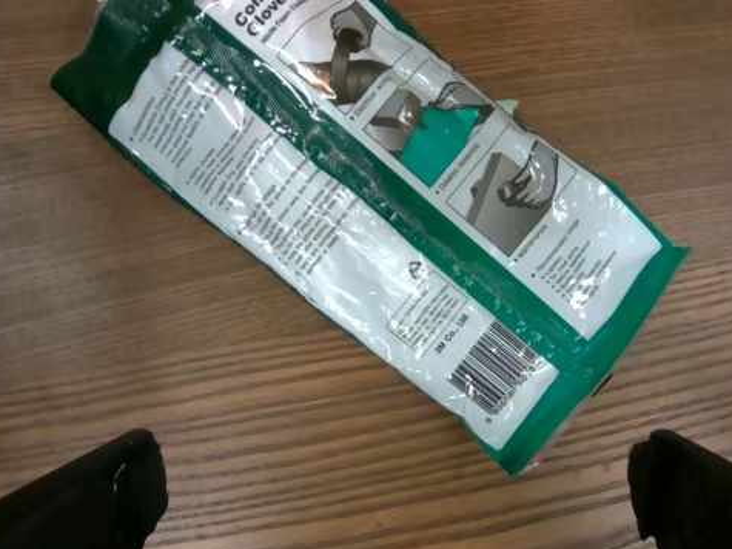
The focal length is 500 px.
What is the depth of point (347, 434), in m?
0.25
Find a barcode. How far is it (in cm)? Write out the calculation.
Pixel: (493, 369)
Edge pixels: (471, 398), (519, 339)
Size in pixels = √((519 - 471)² + (398 - 339)²) = 76 px
Actual size ≈ 3.5 cm
Distance = focal length · actual size / size in pixels = 500 · 3.5 / 76 = 23.0 cm
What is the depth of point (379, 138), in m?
0.21
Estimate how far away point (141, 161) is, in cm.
22.8
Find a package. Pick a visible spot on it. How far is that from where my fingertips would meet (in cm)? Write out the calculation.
Where the fingertips would meet: pixel (400, 456), depth ≈ 9.5 cm
Package: pixel (476, 256), depth ≈ 22.4 cm
Ahead = object depth - fingertip depth = 22.4 - 9.5 = 12.9 cm
Right of the fingertips ≈ 3.3 cm
Down from the fingertips ≈ -4.4 cm
Total distance = √(ahead² + right² + down²) = √(12.9² + 3.3² + (-4.4)²) = 14.0 cm
